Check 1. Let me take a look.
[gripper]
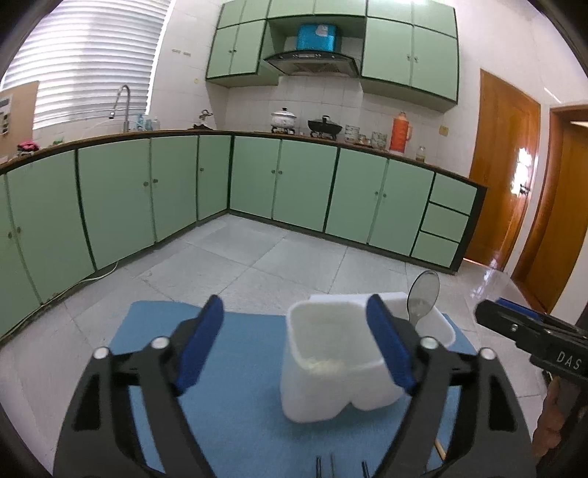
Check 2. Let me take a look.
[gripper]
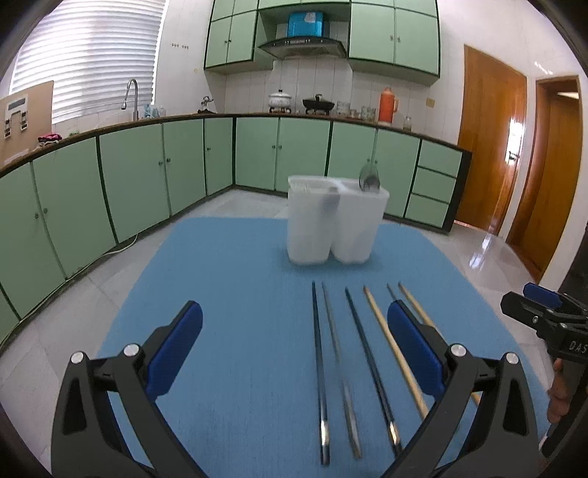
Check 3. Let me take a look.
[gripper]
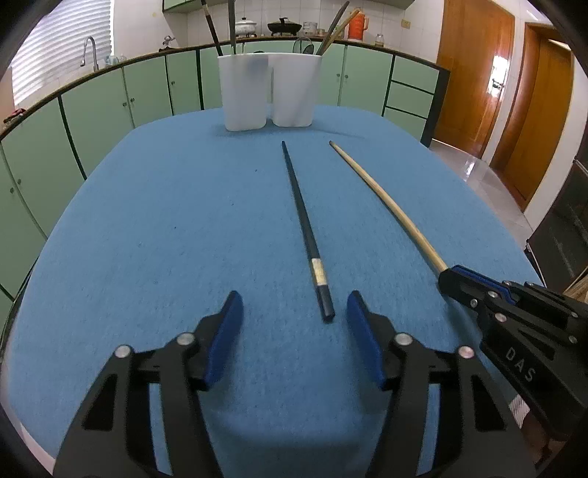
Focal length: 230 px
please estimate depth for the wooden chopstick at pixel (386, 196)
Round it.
I'd estimate 0.2 m.

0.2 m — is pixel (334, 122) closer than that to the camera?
no

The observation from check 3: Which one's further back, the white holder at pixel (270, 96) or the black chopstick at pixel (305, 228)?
the white holder

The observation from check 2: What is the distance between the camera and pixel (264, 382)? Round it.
The camera is 0.2 m from pixel (264, 382).

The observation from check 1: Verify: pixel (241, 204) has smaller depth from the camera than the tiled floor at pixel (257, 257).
no

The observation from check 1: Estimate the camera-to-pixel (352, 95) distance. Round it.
It's 1.8 m away.

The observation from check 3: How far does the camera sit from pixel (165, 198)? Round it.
0.2 m or so.

